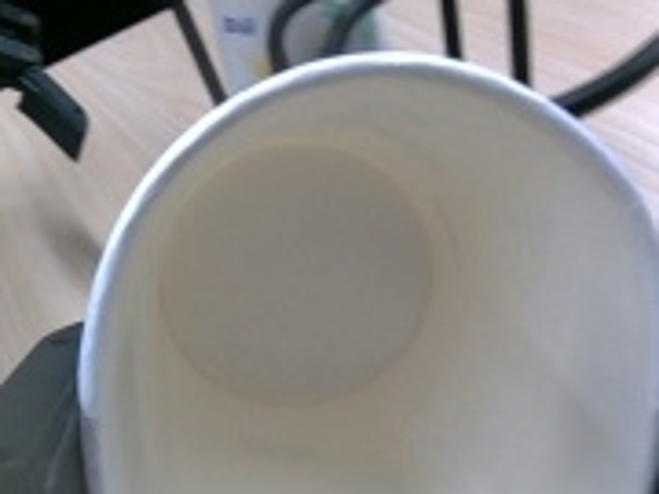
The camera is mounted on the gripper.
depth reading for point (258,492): 0.115m
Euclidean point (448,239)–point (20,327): 0.285m
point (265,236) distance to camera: 0.134m
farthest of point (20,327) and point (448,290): point (20,327)
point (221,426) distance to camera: 0.133m
